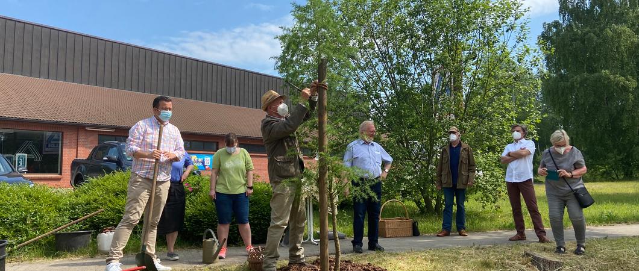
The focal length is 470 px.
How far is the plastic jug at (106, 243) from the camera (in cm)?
597.3
